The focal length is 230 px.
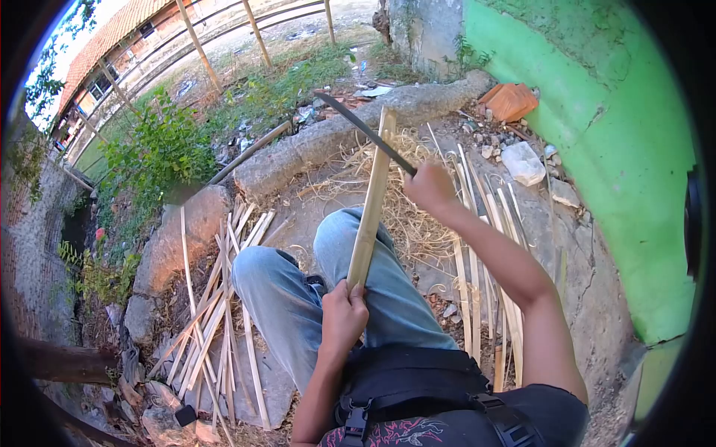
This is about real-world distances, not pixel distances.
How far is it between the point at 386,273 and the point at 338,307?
11.0 centimetres

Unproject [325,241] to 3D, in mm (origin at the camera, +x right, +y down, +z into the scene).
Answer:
(-44, 30, 398)

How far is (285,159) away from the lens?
105.4cm

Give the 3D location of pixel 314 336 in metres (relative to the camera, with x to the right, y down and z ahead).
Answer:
(-0.067, 0.209, 0.386)

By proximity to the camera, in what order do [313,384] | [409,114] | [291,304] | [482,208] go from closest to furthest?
[313,384] → [291,304] → [482,208] → [409,114]

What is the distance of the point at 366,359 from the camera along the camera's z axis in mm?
351

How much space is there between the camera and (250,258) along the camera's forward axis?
39.3cm

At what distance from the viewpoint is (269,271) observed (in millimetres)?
391

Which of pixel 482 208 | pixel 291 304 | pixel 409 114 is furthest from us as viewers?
pixel 409 114

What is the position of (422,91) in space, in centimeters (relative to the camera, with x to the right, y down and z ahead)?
(43.8, -80.2, 117.7)

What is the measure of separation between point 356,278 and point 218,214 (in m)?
0.899

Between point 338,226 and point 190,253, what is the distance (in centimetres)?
95.7

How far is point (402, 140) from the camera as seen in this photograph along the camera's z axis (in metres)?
1.000

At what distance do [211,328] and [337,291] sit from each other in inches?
29.47

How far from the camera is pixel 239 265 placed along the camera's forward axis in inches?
15.53

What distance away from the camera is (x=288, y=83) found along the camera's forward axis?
1.314 metres

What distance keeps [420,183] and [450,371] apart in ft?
1.049

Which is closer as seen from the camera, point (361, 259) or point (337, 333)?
point (337, 333)

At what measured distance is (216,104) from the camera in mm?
2249

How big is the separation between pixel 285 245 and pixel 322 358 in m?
0.691

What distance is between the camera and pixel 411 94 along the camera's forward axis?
1170 mm

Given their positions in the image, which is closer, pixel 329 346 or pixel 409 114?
pixel 329 346

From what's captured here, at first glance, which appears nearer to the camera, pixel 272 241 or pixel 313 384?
pixel 313 384
